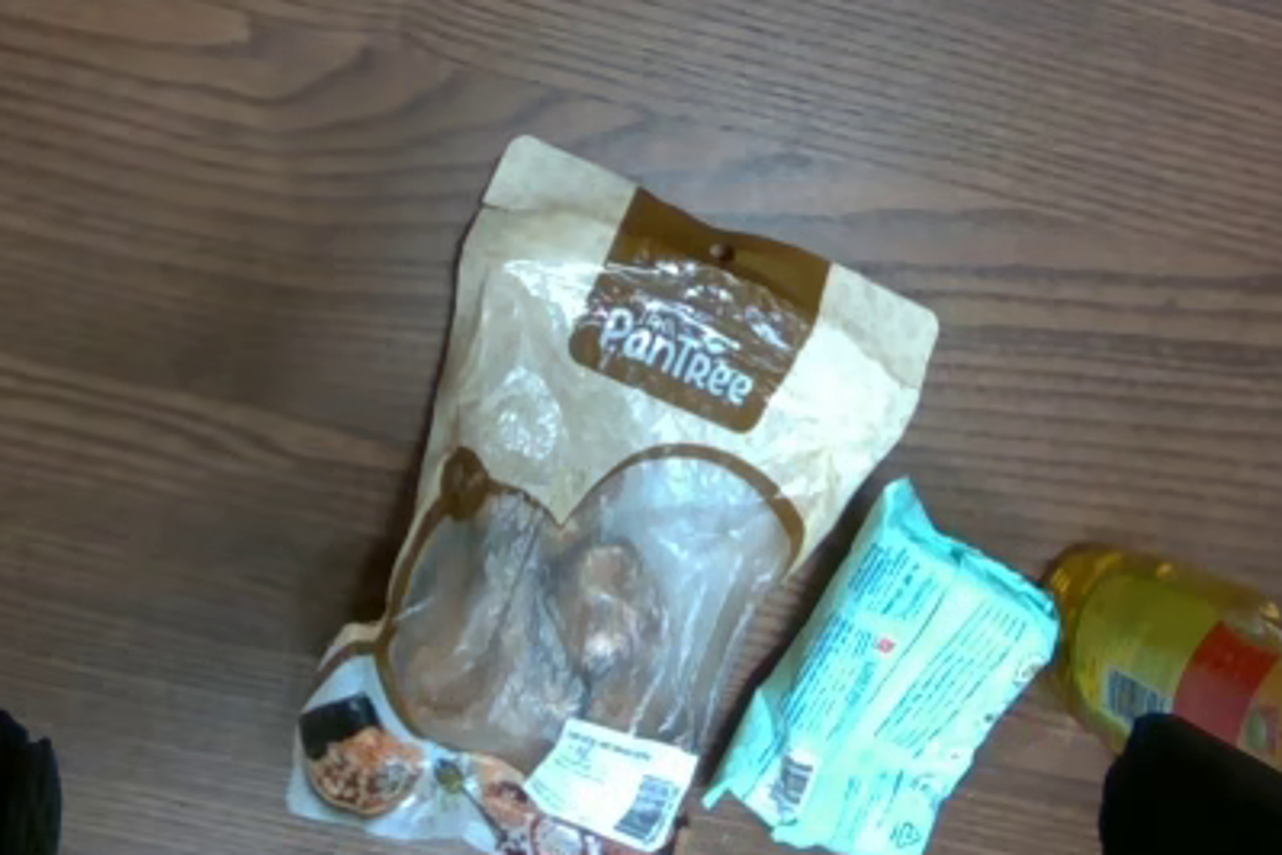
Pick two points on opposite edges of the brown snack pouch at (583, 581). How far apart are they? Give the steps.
Real span ≈ 21.3 cm
Edge pixels: (475, 845), (727, 232)
Apparent span = √((727 - 475)² + (845 - 232)²) = 663 px
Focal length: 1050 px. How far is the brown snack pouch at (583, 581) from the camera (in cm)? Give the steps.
Depth = focal length × real span / apparent span = 1050 × 21.3 / 663 = 33.7 cm
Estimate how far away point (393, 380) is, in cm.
34.6
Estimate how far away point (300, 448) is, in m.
0.35
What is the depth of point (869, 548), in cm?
33.8
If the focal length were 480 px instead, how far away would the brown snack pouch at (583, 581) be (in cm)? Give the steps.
Depth = focal length × real span / apparent span = 480 × 21.3 / 663 = 15.4 cm
